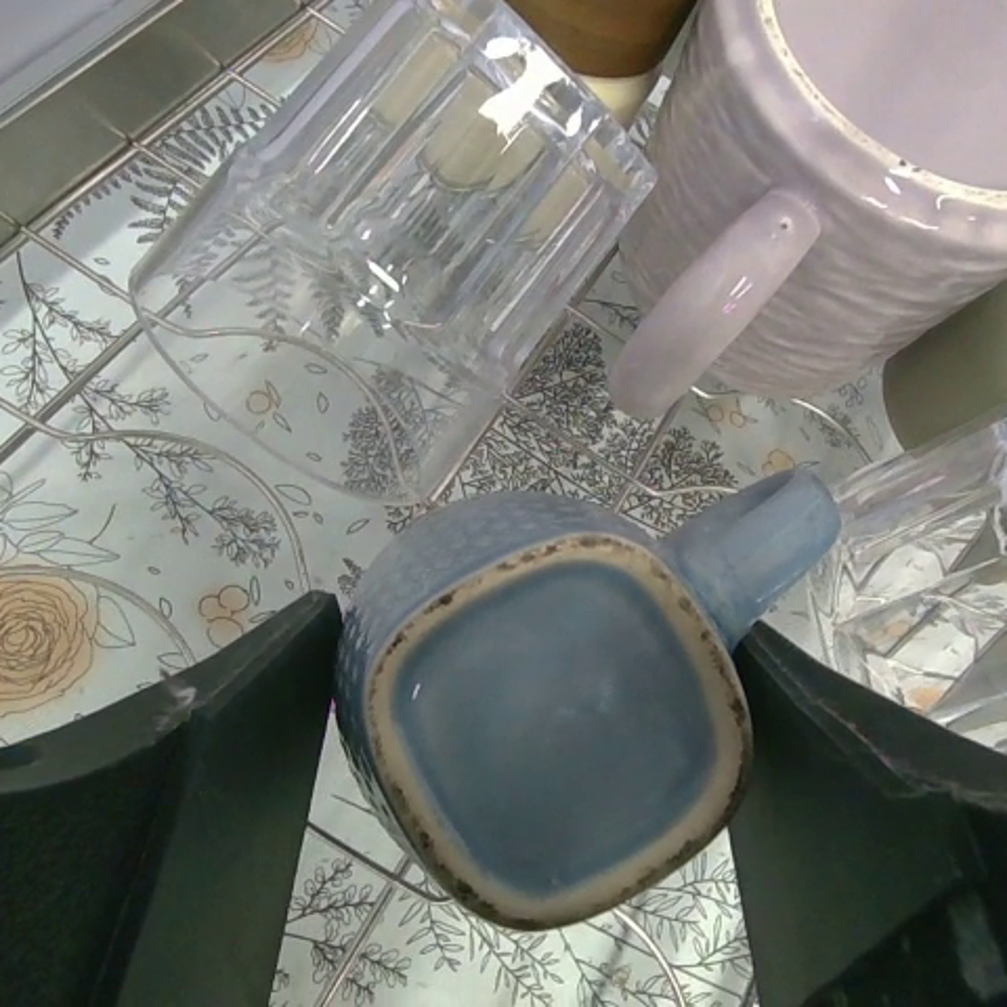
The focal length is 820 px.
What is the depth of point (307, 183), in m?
0.161
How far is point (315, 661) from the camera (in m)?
0.130
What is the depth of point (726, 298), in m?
0.171
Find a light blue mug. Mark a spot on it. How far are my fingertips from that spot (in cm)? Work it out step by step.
Where the fingertips would meet: at (512, 617), depth ≈ 14.9 cm
Light blue mug: at (544, 724), depth ≈ 10.1 cm
Ahead = object depth − fingertip depth = 10.1 − 14.9 = -4.8 cm
Right of the fingertips ≈ 0.5 cm
Down from the fingertips ≈ 0.7 cm
Straight-line distance = √(ahead² + right² + down²) = √((-4.8)² + 0.5² + 0.7²) = 4.9 cm
